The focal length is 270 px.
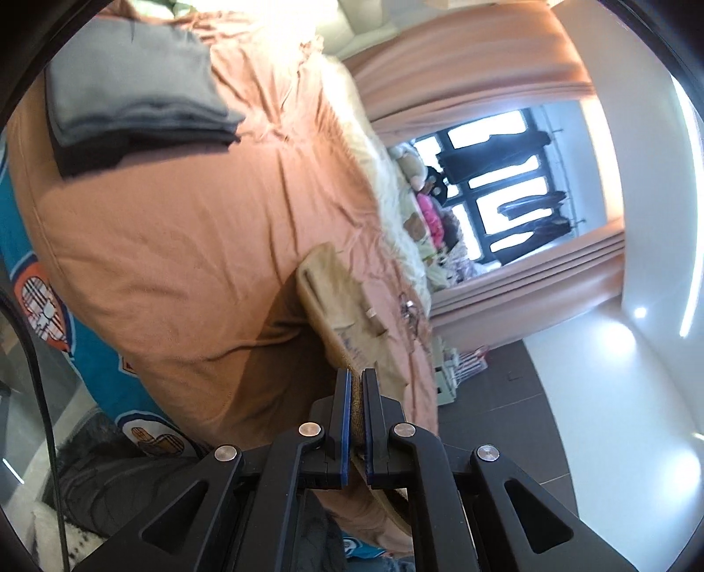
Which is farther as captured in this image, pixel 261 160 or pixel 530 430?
pixel 530 430

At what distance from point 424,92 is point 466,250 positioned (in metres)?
1.265

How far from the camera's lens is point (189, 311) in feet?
0.838

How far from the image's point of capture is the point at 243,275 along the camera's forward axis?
0.360m

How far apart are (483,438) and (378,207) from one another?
1.653m

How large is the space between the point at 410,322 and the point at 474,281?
1.033 meters

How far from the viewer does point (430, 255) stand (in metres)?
1.936

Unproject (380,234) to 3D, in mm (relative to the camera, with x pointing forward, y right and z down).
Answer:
(1145, 121, -301)

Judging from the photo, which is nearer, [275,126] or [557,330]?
[275,126]

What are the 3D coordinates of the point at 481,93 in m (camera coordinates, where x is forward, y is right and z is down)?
(1.169, 0.804, -1.321)

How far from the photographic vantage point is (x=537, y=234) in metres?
2.021

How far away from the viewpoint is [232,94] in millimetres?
437

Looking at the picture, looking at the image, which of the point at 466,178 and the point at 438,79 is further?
the point at 466,178

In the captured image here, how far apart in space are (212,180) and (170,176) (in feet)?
0.283

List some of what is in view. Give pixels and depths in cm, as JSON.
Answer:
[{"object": "orange blanket", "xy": [185, 229], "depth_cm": 27.6}]

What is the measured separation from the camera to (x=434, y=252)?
6.341 feet

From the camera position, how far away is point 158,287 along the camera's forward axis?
0.223 metres

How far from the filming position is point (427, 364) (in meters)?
1.267
